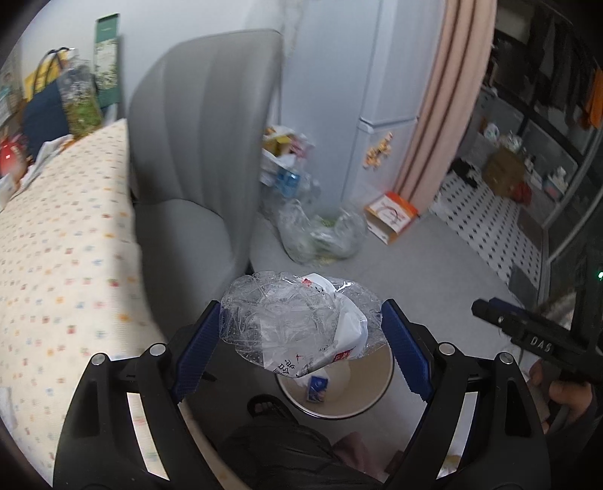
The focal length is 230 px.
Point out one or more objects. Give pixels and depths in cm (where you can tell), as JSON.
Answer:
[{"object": "round cream waste bin", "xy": [371, 371], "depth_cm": 47.4}, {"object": "dotted cloth", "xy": [64, 241]}, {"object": "white printed bag", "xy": [298, 324], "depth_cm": 10.9}]

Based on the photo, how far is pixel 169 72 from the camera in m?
0.402

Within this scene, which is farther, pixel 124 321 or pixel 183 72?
pixel 183 72

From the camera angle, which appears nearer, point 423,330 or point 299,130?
point 423,330

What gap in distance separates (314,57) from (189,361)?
0.996 m

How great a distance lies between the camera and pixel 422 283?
3.320 feet

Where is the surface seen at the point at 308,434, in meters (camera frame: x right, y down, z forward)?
(0.012, 0.297, 0.265)

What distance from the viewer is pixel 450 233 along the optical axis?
1254 millimetres

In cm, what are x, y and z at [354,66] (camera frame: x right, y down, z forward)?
(18.3, -60.4, 62.0)

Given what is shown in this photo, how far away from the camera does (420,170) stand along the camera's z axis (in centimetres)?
108.6

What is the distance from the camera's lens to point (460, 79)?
645 millimetres

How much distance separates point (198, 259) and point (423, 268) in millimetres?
1036

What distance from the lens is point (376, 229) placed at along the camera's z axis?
116.7 centimetres

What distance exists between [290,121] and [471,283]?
1294mm

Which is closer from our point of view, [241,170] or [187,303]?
[241,170]

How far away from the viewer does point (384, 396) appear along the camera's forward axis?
685 millimetres

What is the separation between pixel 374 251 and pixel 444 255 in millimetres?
450

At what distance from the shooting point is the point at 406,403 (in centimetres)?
66.3
